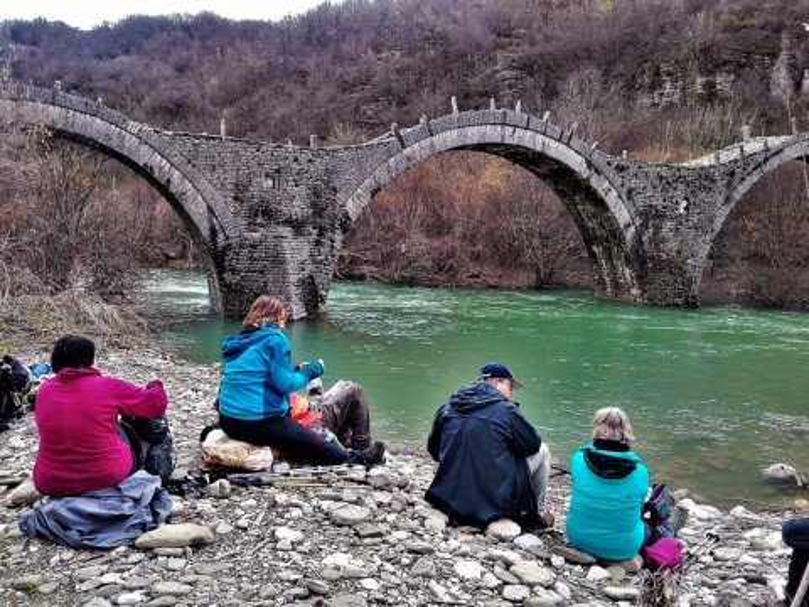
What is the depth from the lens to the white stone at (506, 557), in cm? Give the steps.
Edge pixels: (487, 550), (519, 561)
Real size parallel to the image plane ≈ 16.8 cm
Size in the image = √((519 - 487)² + (561 - 550)²) = 34 px
Focal length ≈ 750 px
Distance = focal length · real size / size in the image = 750 · 16.8 / 34 = 370.6 cm
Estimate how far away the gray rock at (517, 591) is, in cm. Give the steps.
Edge pixels: (501, 593), (530, 593)
Real size parallel to the image plane ≈ 12.7 cm
Size in the image = 530 - 501 = 29 px
Distance = focal length · real size / size in the image = 750 · 12.7 / 29 = 328.4 cm
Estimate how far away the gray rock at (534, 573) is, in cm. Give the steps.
Edge pixels: (509, 570), (554, 575)
Real size parallel to the image plane ≈ 21.3 cm
Size in the image = √((554 - 509)² + (575 - 570)²) = 45 px
Distance = focal length · real size / size in the image = 750 · 21.3 / 45 = 355.0 cm
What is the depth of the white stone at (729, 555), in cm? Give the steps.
Edge pixels: (712, 553), (742, 553)
Real size parallel to the image plane ≈ 17.8 cm
Size in the image = 742 - 712 = 30 px
Distance = focal length · real size / size in the image = 750 · 17.8 / 30 = 445.0 cm
